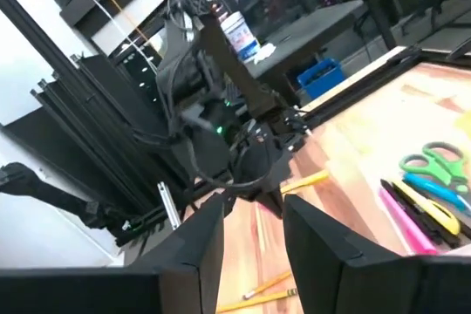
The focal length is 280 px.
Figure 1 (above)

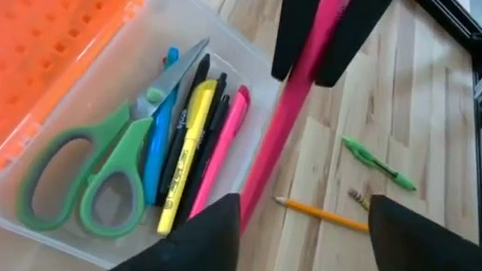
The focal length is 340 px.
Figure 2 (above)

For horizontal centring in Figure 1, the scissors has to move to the left.
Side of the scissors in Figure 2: left.
